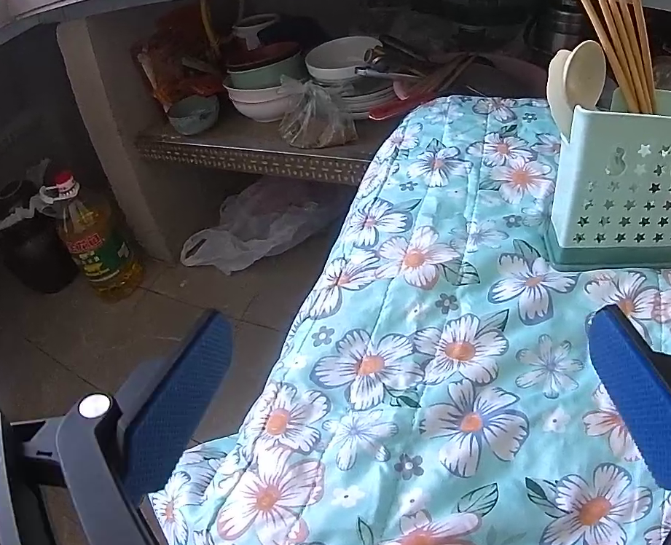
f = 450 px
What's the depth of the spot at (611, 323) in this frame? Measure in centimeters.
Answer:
It's about 9.6 cm away.
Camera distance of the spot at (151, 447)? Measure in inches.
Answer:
It's about 3.1 in away.
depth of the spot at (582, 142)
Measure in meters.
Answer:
Looks like 0.264 m.
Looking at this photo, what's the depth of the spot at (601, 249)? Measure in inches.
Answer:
Close to 12.7 in.
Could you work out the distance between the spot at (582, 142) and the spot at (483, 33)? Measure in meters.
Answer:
Roughly 0.647 m.
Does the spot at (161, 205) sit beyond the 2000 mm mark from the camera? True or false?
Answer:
False.
